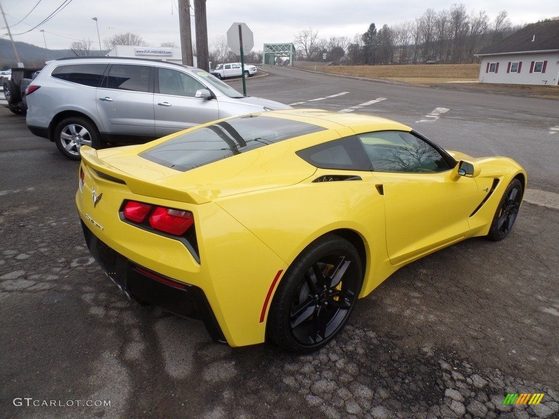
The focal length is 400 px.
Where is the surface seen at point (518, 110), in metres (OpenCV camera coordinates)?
(9.82, -4.06, 16.36)

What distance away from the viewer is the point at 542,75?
119 ft

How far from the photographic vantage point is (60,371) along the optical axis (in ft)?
7.43

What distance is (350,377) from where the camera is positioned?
2.30 meters

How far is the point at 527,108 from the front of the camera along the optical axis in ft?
57.0

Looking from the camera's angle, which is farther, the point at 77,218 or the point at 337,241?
the point at 77,218

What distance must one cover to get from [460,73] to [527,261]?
55865mm

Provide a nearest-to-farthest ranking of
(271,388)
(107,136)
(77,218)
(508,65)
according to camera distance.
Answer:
(271,388) < (77,218) < (107,136) < (508,65)

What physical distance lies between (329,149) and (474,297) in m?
1.69

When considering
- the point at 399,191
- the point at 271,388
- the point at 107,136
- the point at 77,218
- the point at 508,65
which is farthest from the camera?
the point at 508,65

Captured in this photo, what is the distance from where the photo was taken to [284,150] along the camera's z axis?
255cm

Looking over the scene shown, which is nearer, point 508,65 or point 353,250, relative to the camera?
point 353,250

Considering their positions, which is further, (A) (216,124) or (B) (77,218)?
(B) (77,218)

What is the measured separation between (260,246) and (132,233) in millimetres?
710

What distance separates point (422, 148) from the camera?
11.1 ft

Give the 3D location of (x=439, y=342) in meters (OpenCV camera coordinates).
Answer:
(1.05, 0.87, 2.60)

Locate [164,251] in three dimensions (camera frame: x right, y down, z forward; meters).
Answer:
(-0.60, 0.22, 2.06)

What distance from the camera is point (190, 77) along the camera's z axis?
24.1 feet

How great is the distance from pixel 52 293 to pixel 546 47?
44.4m

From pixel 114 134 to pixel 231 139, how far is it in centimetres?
499

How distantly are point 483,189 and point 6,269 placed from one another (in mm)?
4265

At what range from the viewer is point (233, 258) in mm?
1985

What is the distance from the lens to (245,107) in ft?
23.9
